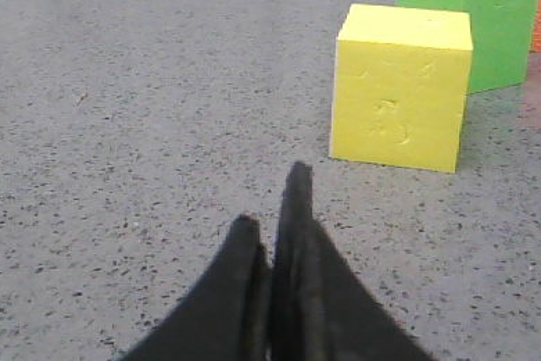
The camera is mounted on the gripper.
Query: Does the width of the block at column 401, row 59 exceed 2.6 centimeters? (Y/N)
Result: Y
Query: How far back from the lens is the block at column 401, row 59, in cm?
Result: approx. 30.3 centimeters
